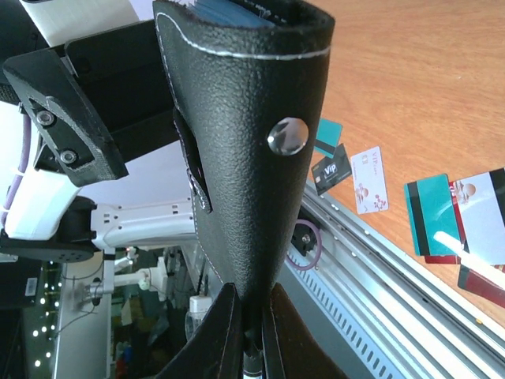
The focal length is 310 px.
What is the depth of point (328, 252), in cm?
49.2
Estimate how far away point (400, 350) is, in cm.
37.0
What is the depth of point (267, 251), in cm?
7.6
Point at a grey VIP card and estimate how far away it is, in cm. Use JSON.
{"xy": [330, 171], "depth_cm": 49.7}
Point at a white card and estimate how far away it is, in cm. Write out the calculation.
Position in the image: (371, 193)
Opposite edges: (364, 152), (373, 212)
Apparent size = √((373 − 364)² + (212 − 152)²) = 61 px
True size ≈ 8.4 cm
Distance = focal length × true size ÷ apparent size = 310 × 8.4 ÷ 61 = 42.7 cm
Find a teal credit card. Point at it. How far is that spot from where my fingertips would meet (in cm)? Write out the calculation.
Where the fingertips would meet: at (252, 297), depth ≈ 9.5 cm
Teal credit card: at (434, 224), depth ≈ 33.9 cm
Ahead = object depth − fingertip depth = 33.9 − 9.5 = 24.4 cm
Right of the fingertips ≈ 20.2 cm
Down from the fingertips ≈ 0.7 cm
Straight-line distance = √(ahead² + right² + down²) = √(24.4² + 20.2² + 0.7²) = 31.7 cm
